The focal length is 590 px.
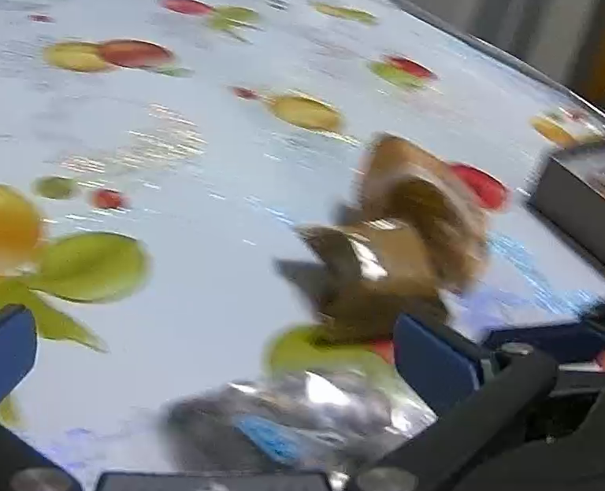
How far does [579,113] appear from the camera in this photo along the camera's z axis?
560 millimetres

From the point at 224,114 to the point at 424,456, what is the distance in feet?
1.056

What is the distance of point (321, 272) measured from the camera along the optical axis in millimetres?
270

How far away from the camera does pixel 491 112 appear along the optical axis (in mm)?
517

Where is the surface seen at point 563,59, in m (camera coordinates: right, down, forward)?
(1.609, -1.049, 3.139)

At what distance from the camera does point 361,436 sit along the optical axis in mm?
179

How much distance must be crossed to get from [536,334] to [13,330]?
7.21 inches

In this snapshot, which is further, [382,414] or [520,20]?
[520,20]

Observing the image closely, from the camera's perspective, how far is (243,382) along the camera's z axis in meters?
0.206

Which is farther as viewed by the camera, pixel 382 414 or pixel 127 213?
pixel 127 213

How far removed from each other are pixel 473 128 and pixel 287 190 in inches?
8.92

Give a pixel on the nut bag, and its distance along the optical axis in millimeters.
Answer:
(294, 410), 184 millimeters

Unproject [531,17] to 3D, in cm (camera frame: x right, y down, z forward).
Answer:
(133.5, -122.2, 293.7)

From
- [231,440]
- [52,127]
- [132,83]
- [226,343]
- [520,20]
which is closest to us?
[231,440]

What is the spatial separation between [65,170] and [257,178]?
104 millimetres

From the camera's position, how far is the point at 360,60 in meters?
0.528

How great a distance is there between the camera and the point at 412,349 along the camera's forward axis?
5.34 inches

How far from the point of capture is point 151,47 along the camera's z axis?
1.403 feet
